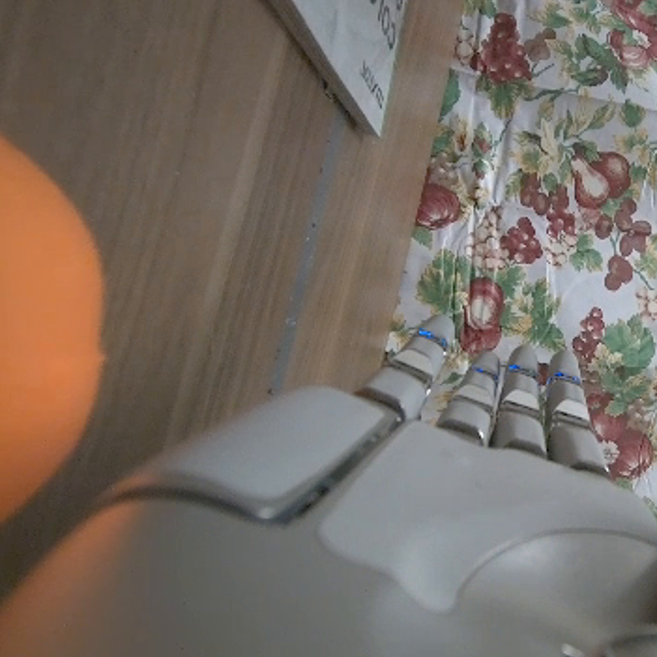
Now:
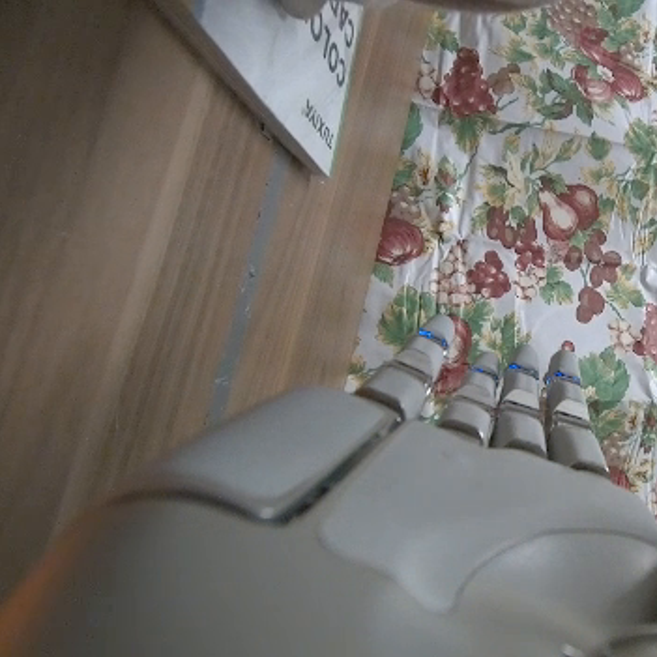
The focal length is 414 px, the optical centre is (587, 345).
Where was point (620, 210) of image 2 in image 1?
[652, 179]
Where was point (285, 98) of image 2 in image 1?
[346, 58]
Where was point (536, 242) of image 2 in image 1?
[567, 210]
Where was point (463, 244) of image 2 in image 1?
[497, 210]
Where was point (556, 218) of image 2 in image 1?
[588, 186]
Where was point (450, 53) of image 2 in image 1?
[487, 18]
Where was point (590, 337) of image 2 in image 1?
[618, 305]
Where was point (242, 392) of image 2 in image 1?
[305, 334]
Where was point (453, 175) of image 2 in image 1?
[489, 141]
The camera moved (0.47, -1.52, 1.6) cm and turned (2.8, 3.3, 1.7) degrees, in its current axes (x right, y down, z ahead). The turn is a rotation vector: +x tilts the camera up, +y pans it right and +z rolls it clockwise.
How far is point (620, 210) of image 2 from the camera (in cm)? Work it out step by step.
Match in image 1: (652, 179)
Lens distortion: small, but non-square pixels can throw off triangulation
Estimated depth ≈ 60.3 cm
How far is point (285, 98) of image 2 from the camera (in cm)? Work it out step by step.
Match in image 1: (346, 58)
Lens distortion: small, but non-square pixels can throw off triangulation
Estimated depth ≈ 23.1 cm
